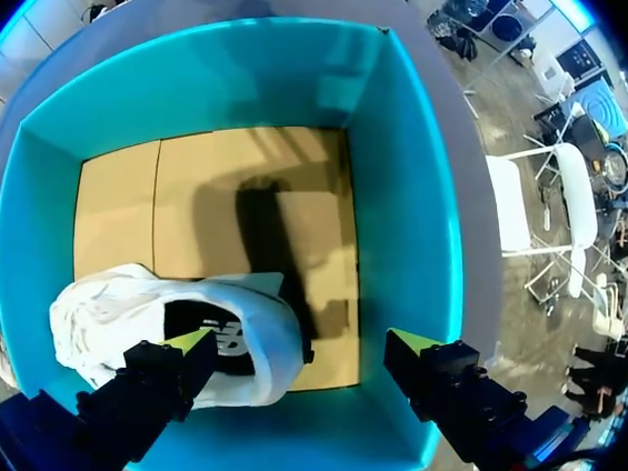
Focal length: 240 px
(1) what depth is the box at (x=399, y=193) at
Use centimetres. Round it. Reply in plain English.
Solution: Measured from the camera, the box at (x=399, y=193) is 14 centimetres away.
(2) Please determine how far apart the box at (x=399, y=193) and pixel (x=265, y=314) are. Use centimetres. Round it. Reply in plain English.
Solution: A straight line from the box at (x=399, y=193) to pixel (x=265, y=314) would be 11 centimetres long.
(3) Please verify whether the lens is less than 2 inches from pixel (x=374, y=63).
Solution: nope
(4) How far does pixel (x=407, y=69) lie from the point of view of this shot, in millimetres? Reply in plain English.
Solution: The distance between the lens and pixel (x=407, y=69) is 108 millimetres.
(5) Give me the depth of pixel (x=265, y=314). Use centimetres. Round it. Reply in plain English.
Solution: Pixel (x=265, y=314) sits 12 centimetres from the camera.
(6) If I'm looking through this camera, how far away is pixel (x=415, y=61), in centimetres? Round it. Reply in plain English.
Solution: In camera coordinates, pixel (x=415, y=61) has a depth of 29 centimetres.
